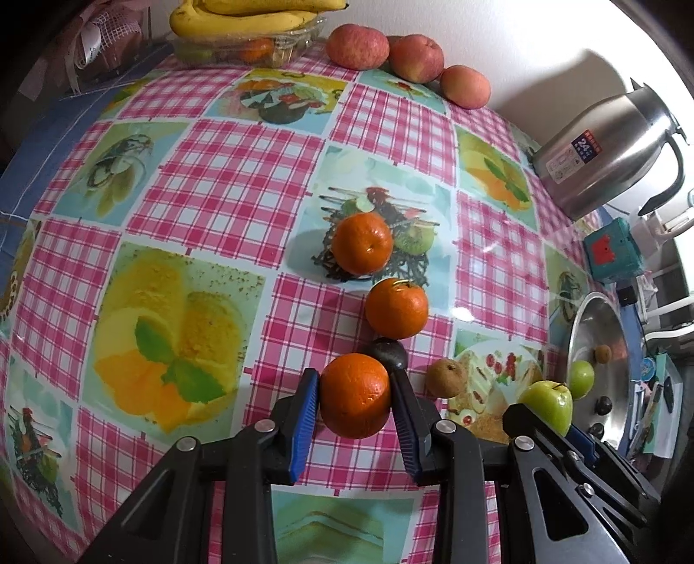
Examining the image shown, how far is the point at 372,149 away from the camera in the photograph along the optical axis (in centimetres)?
19.8

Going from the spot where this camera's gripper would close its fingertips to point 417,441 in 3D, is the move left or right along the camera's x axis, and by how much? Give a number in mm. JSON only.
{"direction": "right", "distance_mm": 20}

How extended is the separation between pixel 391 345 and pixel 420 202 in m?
0.121

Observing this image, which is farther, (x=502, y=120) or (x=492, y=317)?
(x=502, y=120)

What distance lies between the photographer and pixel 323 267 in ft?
0.537

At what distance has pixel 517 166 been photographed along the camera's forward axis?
265 millimetres

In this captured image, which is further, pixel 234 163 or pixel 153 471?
pixel 234 163

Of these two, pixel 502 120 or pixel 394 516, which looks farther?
pixel 502 120

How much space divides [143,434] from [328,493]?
0.384 ft

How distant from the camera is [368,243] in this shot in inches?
5.64

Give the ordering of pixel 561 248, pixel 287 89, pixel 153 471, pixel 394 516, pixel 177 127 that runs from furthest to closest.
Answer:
1. pixel 561 248
2. pixel 287 89
3. pixel 177 127
4. pixel 394 516
5. pixel 153 471

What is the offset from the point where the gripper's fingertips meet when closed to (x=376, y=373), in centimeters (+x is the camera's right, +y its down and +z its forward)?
(1.1, -0.6, -1.9)

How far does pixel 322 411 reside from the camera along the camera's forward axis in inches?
4.29

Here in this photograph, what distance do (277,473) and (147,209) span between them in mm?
185

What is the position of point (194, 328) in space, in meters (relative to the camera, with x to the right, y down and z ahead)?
(-0.090, 0.013, 0.134)

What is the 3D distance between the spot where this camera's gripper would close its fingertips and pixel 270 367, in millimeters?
46

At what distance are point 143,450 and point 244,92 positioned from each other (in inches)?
11.98

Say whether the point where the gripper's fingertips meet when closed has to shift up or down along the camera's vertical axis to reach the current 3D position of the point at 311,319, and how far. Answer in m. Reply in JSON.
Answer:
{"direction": "up", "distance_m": 0.027}

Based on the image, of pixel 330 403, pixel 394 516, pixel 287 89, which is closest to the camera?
pixel 330 403

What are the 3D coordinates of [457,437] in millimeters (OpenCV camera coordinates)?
(33, 41, 71)

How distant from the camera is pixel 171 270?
137 mm

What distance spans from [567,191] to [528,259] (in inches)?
6.71

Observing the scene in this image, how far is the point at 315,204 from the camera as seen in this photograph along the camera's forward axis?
0.566ft

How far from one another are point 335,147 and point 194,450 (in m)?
0.217

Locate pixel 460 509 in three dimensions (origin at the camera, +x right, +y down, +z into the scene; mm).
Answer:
(25, 47, 44)

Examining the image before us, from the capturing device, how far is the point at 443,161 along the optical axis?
0.712ft

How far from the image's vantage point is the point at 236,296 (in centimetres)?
14.5
